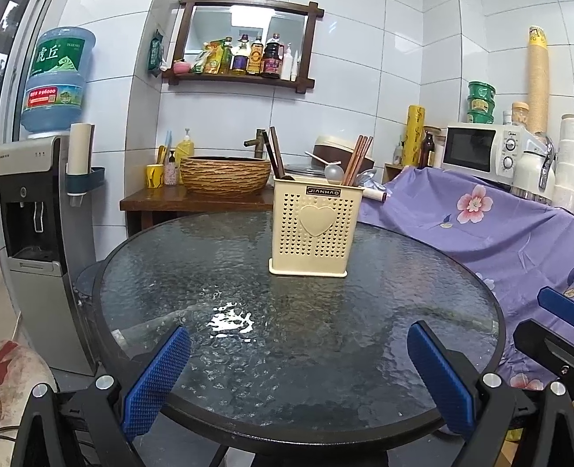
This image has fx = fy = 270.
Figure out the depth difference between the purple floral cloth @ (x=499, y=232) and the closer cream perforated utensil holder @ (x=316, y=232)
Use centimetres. about 24.1 cm
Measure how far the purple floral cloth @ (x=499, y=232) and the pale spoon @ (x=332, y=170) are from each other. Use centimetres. about 63.4 cm
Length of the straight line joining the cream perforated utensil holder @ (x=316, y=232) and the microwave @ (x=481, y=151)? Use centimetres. about 95.8 cm
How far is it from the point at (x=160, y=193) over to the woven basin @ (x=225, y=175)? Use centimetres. about 31.4 cm
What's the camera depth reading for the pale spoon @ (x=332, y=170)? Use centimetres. about 47.6 cm
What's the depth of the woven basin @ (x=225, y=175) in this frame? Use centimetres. about 95.6 cm
